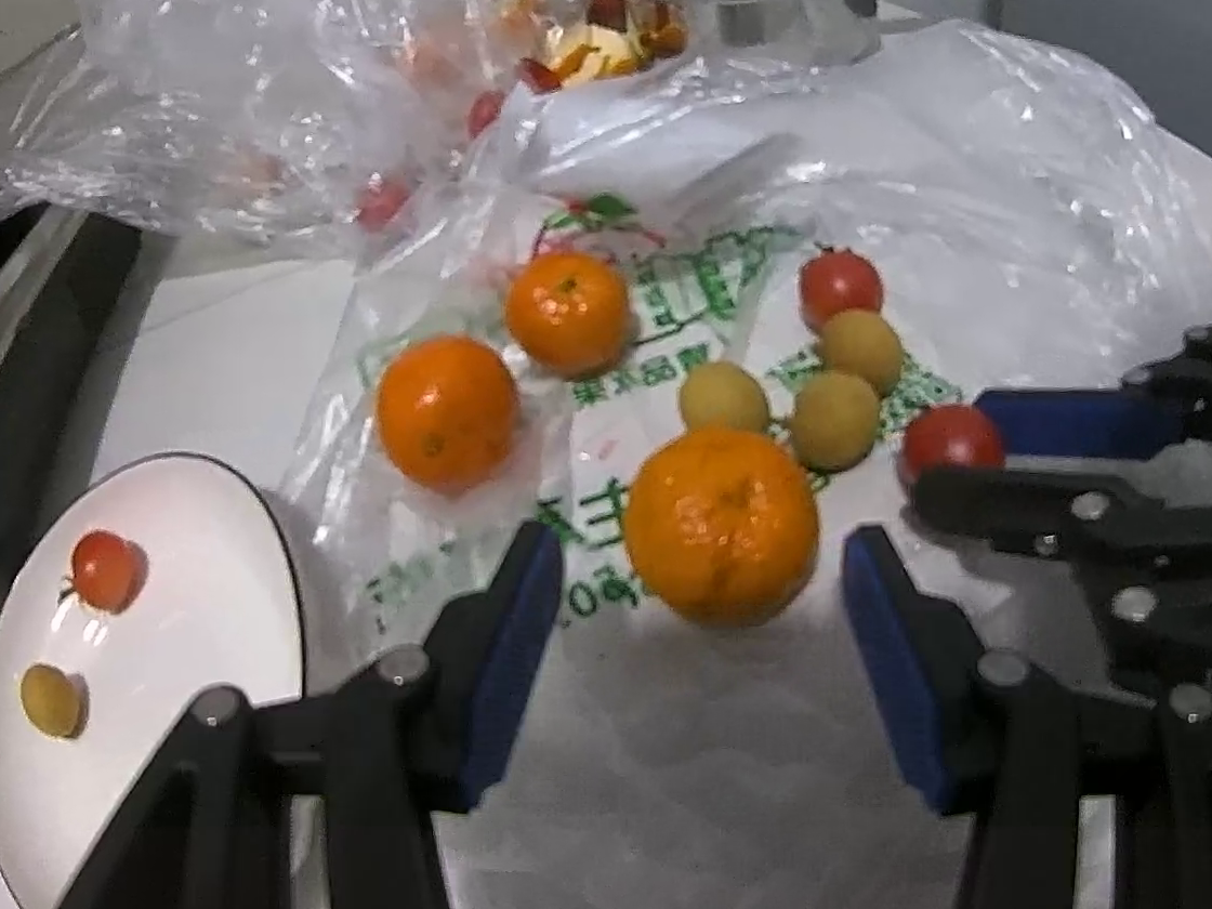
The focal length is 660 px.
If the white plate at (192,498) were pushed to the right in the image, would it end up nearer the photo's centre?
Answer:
Yes.
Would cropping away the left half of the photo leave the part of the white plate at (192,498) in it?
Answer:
No.
